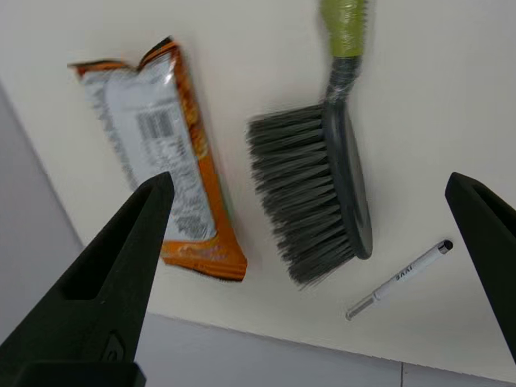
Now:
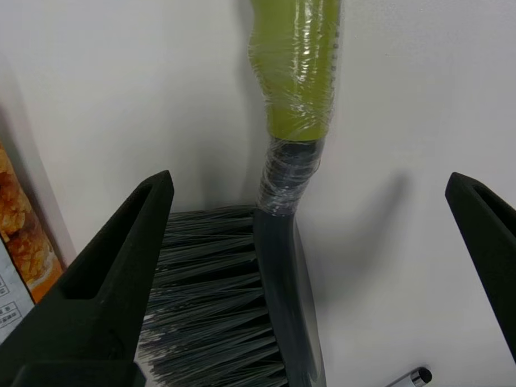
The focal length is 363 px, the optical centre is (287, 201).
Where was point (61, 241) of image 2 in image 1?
[210, 139]
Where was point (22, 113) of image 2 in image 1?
[196, 57]
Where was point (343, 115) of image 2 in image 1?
[379, 46]
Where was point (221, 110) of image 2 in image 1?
[306, 48]
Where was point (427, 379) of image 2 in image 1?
[449, 247]
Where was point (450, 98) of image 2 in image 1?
[447, 29]
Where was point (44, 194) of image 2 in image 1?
[203, 108]
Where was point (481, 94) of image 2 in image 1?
[467, 25]
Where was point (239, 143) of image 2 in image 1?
[316, 69]
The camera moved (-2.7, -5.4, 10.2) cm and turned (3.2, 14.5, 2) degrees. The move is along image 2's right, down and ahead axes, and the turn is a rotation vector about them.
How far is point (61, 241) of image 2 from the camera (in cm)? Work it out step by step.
Match in image 1: (210, 139)
Lens distortion: small
With the camera's turn undone = (210, 139) rotated by (-3.2, -14.5, -2) degrees = (105, 160)
Shift in y = 160 - 241 = -81 px
Pixels from centre = 160 - 201 = -41 px
Depth = (focal length * move down - pixels from centre * move ahead) / shift = (363 * (-5.4) - (-41) * 10.2) / (-81) = (-1960.2 - (-418.2)) / (-81) = -1542 / (-81) = 19.0 cm
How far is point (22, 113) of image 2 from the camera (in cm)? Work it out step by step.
Match in image 1: (196, 57)
Lens distortion: small
With the camera's turn undone = (196, 57) rotated by (-3.2, -14.5, -2) degrees = (87, 72)
Shift in x = 87 - 22 = 65 px
Pixels from centre = 87 - 287 = -200 px
Depth = (focal length * move right - pixels from centre * move ahead) / shift = (363 * (-2.7) - (-200) * 10.2) / 65 = (-980.1 - (-2040)) / 65 = 1059.9 / 65 = 16.3 cm
